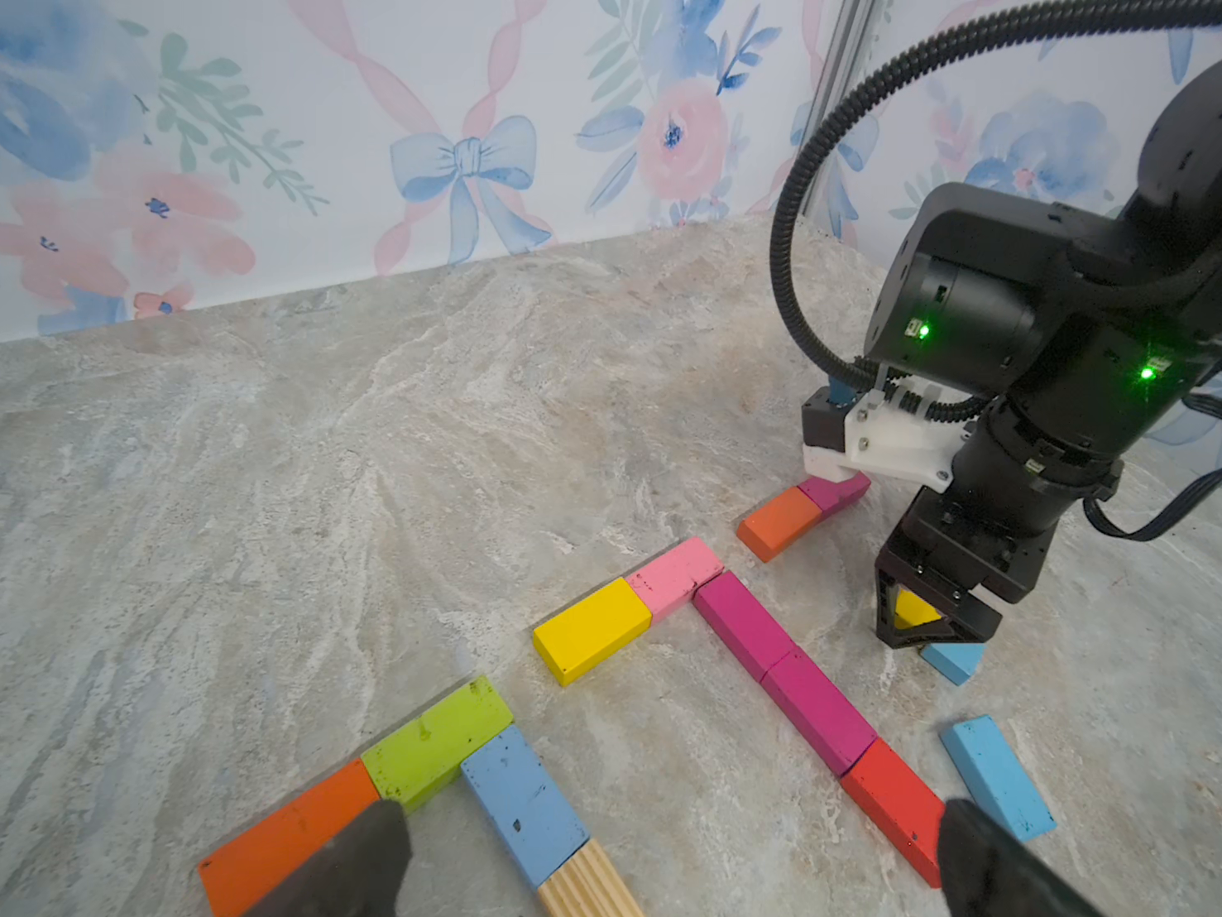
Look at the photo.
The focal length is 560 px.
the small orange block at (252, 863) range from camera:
21.5 cm
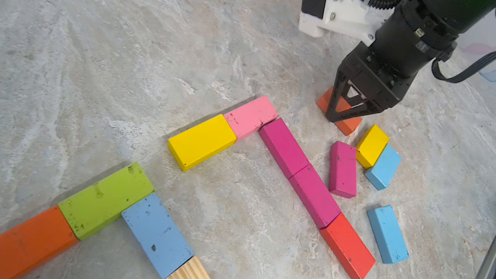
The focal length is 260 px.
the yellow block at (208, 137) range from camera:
25.0 cm
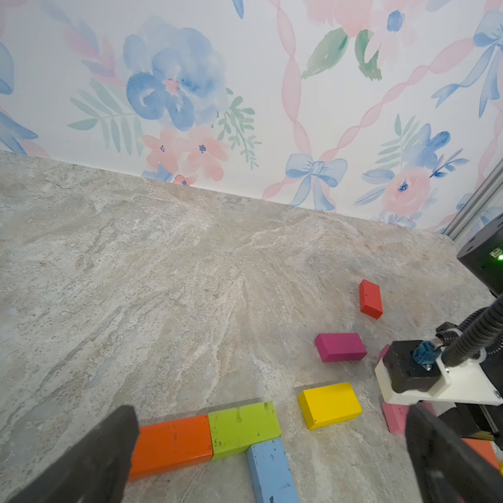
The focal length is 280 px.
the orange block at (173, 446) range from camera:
20.5 cm
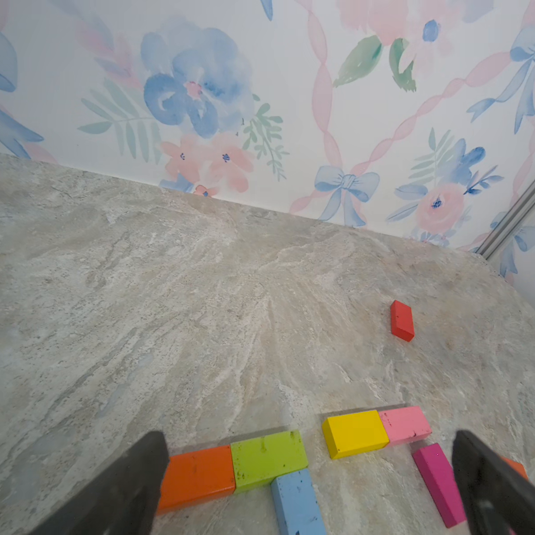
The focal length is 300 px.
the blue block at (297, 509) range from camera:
21.3 cm
